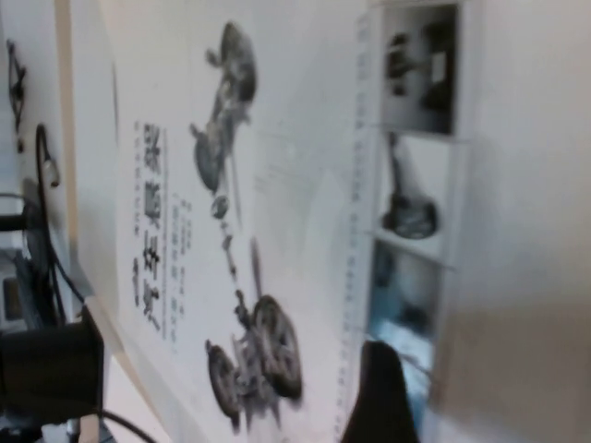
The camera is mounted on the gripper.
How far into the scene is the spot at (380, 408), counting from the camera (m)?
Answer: around 0.087 meters
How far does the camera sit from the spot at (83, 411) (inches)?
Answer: around 21.4 inches
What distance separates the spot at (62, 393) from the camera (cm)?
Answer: around 53.5 centimeters
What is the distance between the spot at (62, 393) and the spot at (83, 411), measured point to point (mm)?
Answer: around 27 millimeters
